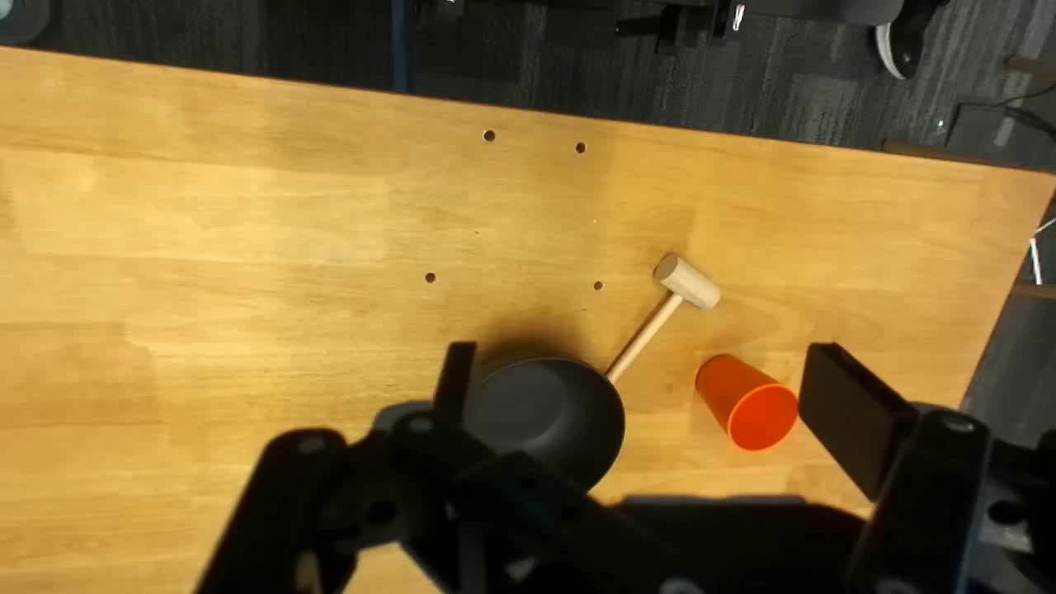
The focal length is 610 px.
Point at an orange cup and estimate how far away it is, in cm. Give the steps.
Location: (749, 419)
Edge pixels: (696, 377), (788, 431)
Apparent span = √((788 - 696)² + (431 - 377)²) = 107 px
Actual span ≈ 10.7 cm
Distance from the camera = focal length × actual span / apparent span = 610 × 10.7 / 107 = 61.0 cm
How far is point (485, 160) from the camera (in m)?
0.515
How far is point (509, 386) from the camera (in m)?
0.593
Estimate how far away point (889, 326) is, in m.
0.684
